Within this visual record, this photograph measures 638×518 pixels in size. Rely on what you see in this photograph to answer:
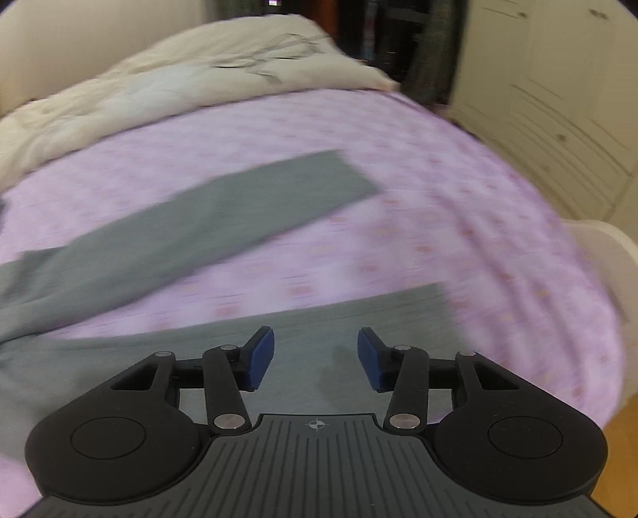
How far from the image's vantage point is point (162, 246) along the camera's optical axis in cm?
34.7

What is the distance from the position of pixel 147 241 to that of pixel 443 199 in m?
0.44

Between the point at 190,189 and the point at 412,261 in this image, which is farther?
the point at 190,189

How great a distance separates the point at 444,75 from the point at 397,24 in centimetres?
57.5

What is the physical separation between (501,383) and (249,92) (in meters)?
0.80

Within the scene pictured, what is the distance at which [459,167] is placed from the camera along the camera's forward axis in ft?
1.60

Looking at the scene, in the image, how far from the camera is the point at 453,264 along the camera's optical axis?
0.34 m

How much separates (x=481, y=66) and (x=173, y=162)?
1945mm

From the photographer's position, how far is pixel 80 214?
1.355ft

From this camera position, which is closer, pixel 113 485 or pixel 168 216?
pixel 113 485

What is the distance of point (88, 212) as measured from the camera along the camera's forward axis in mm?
415

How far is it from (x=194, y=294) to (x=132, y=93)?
0.74 meters

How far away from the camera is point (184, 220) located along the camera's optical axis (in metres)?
0.38

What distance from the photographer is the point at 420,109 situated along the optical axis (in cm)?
67.6

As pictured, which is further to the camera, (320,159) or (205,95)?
(205,95)

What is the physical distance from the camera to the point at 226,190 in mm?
422

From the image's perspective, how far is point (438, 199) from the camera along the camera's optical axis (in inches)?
16.44

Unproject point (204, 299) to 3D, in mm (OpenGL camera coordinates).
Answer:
(-125, -30, -308)

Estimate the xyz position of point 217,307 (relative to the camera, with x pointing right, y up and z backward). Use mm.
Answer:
(-108, -38, -302)

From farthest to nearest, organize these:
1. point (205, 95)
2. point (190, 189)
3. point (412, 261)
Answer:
point (205, 95) → point (190, 189) → point (412, 261)

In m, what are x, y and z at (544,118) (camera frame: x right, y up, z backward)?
(1.265, 0.861, -1.127)

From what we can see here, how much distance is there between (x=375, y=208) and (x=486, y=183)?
9.43 inches

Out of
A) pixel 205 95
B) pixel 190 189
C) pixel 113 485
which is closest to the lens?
pixel 113 485
